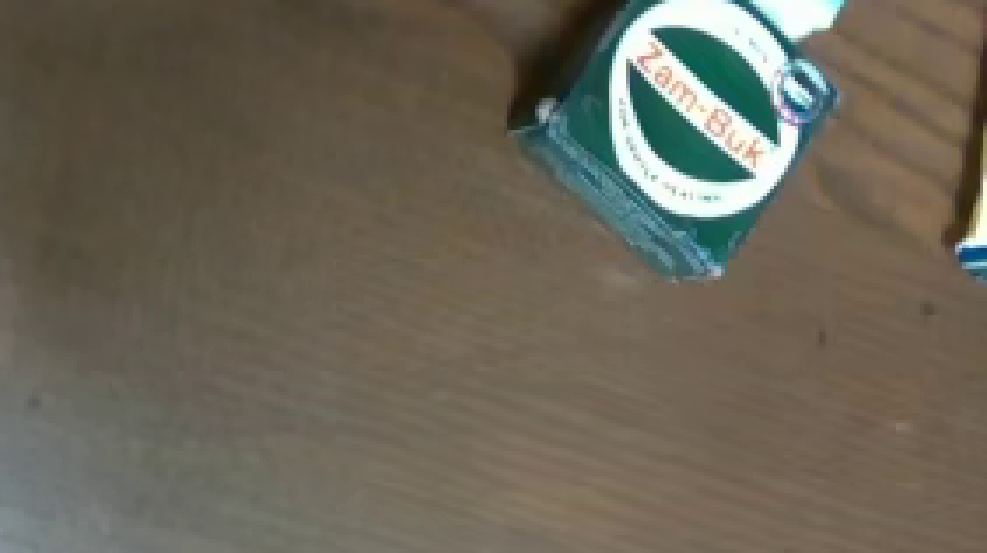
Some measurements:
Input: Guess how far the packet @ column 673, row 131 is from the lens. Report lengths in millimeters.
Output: 285 millimeters
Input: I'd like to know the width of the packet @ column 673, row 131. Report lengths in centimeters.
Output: 6.1 centimeters
